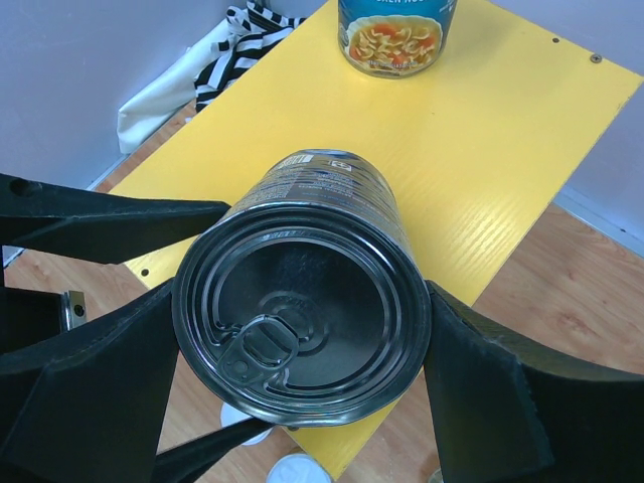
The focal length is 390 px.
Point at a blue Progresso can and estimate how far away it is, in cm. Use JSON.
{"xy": [394, 30], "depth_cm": 25.8}
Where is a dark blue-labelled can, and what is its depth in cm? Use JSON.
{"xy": [303, 313], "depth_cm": 12.0}
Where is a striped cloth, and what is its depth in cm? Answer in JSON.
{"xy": [243, 30], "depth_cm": 72.9}
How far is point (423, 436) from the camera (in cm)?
51.9
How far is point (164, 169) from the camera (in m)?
0.28
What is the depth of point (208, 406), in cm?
55.0
